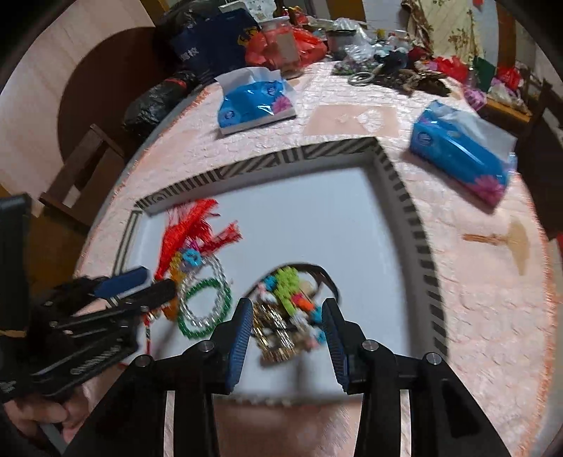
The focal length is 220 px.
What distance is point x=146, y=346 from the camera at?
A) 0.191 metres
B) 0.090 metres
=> A)
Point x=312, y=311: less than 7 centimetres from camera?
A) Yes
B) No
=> B)
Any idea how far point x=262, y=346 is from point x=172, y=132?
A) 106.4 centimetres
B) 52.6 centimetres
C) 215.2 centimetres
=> B)
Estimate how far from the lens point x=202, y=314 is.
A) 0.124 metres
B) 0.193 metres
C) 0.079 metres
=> B)
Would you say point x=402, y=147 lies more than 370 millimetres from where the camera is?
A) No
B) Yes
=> A)
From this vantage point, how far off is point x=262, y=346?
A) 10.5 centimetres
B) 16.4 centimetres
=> B)
